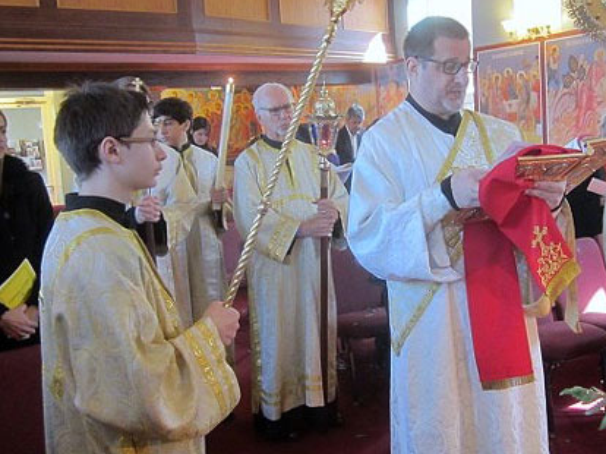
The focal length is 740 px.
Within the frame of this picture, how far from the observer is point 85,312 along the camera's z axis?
168cm

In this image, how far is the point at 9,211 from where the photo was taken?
3282 mm

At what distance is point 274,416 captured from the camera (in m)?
4.32

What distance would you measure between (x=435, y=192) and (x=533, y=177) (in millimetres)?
326

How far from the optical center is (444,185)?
87.9 inches

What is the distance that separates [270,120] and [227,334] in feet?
8.50

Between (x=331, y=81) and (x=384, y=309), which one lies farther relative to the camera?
(x=331, y=81)

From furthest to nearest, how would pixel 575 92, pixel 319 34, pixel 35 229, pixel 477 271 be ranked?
pixel 319 34, pixel 575 92, pixel 35 229, pixel 477 271

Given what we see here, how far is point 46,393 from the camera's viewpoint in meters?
1.87

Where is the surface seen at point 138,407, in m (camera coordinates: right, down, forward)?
(-0.36, 0.40, 1.65)

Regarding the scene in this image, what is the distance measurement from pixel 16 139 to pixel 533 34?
23.7 feet

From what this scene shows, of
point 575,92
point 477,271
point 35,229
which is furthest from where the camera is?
point 575,92

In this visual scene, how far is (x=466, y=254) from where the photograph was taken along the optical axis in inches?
93.3

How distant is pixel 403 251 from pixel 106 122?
3.36 feet

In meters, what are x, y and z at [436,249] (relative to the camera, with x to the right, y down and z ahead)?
(0.44, 0.07, 2.39)

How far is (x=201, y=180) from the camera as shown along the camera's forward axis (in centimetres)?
514

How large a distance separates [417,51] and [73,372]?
1470mm

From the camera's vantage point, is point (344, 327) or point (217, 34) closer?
point (344, 327)

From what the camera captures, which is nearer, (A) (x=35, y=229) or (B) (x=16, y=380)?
(B) (x=16, y=380)

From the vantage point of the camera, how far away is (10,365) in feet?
7.93

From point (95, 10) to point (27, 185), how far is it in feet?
16.3

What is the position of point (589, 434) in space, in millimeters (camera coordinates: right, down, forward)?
(1591, 1152, 4041)

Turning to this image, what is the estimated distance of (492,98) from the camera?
905 cm
